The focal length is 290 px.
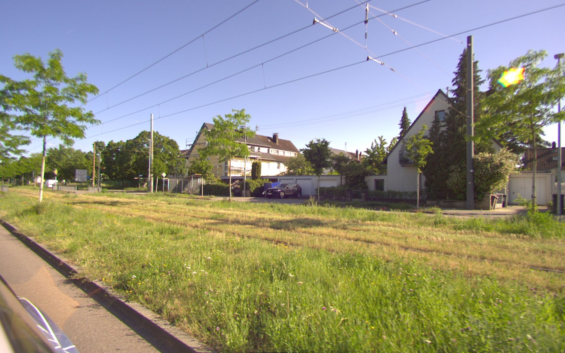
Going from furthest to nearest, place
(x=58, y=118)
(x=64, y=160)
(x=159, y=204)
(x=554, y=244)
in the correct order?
(x=64, y=160) > (x=159, y=204) > (x=58, y=118) > (x=554, y=244)

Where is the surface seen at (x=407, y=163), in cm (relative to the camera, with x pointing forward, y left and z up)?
(2561, -1125, 99)

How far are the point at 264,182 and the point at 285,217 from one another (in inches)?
868

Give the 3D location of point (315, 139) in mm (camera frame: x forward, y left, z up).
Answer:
(22256, -2812, 2650)

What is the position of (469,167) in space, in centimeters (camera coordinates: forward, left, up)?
(1875, -1225, 52)

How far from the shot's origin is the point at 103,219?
1007cm

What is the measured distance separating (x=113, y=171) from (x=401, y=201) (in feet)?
205

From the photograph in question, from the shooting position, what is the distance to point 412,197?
862 inches

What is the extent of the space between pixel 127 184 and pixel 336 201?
208ft

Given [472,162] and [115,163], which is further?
[115,163]

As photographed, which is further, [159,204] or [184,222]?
[159,204]

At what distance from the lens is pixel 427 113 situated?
83.9 ft

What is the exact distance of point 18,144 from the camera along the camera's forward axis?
22.5 m

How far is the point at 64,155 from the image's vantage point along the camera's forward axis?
69653mm

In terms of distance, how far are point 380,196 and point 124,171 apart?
59456 millimetres

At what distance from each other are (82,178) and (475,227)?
75257mm

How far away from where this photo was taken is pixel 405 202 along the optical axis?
21.8 meters

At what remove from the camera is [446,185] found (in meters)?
20.2

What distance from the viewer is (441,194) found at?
67.4ft

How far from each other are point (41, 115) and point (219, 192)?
83.1 ft

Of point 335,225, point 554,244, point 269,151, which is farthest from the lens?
point 269,151

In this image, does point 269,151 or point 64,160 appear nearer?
point 269,151

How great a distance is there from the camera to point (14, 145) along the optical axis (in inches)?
880
